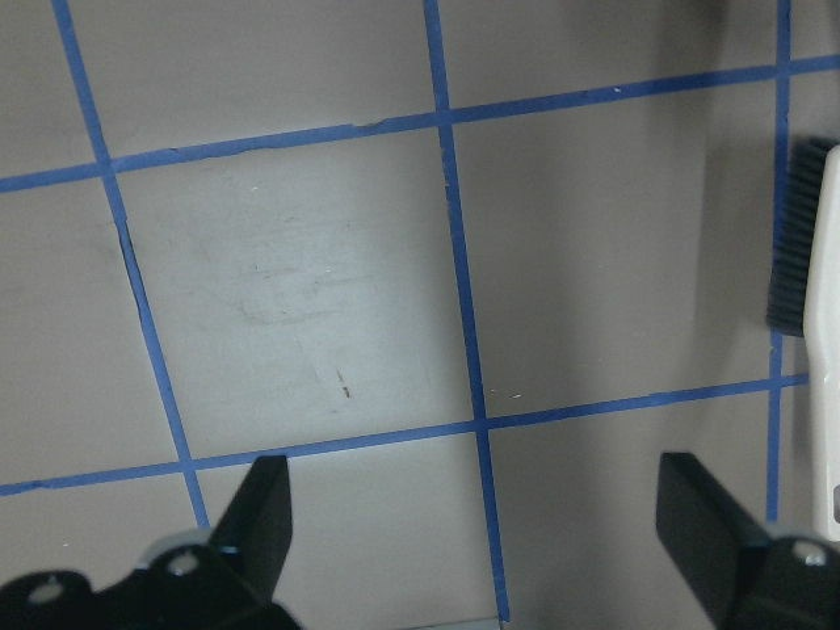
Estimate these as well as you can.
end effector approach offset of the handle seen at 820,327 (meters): 0.27
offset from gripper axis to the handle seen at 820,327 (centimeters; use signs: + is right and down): [+25, +3]
